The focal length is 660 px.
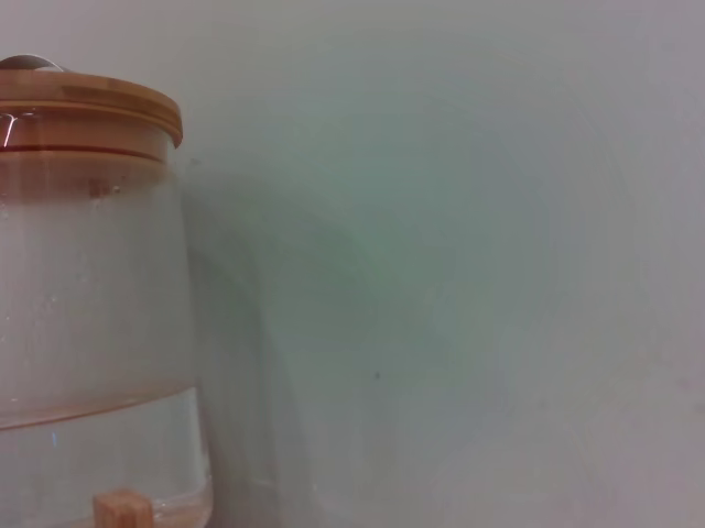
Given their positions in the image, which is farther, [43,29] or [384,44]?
[43,29]

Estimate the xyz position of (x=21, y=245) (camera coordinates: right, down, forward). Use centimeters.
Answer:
(-14.5, -0.9, 28.9)

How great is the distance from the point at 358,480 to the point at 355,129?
8.34 inches

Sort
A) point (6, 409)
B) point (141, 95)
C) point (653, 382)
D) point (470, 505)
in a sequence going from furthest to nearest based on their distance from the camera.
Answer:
1. point (470, 505)
2. point (653, 382)
3. point (141, 95)
4. point (6, 409)

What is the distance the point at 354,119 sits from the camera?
1.312 ft

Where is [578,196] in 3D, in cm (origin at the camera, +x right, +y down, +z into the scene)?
(11.8, -3.8, 36.0)

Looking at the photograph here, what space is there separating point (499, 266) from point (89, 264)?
21.2cm

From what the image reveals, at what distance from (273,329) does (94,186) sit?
15.3 cm

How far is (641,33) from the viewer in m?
0.351

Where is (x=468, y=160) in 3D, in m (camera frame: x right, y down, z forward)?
(0.062, -0.061, 0.379)

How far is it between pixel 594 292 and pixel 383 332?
0.120 meters

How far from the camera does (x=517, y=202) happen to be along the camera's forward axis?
0.370 meters

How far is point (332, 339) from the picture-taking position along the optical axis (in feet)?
1.336

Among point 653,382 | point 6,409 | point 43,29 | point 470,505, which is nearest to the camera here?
point 6,409

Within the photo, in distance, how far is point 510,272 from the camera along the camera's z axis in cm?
37.2

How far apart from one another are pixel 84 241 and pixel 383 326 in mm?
174

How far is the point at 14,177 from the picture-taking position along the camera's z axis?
286 millimetres

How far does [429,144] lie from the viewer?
0.386 m

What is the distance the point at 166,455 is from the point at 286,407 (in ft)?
0.358

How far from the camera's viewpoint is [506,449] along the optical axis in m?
0.375

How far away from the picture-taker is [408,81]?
0.389 meters

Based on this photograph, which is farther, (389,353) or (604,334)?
(389,353)
